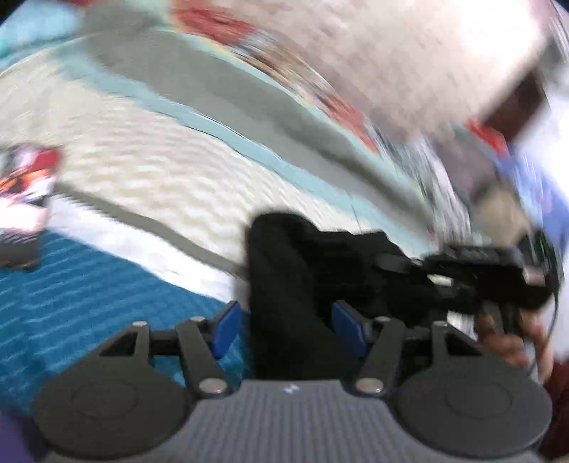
How far are point (x=402, y=231) and point (x=229, y=178) from each other (centimeters)?
approx. 56.6 cm
hey which is further back, point (x=333, y=200) or point (x=229, y=178)
point (x=333, y=200)
What's the depth to point (x=238, y=175) (centimeters)?
approx. 41.9 cm
I want to know how far point (x=163, y=281) is from point (x=427, y=213). Give it in centimeters.
approx. 96.5 cm
Please report the distance between the lens and point (x=402, y=231). Give it in centimeters.
approx. 75.3 cm
What's the depth to point (x=163, y=281) (centimeters)?
approx. 21.3 cm
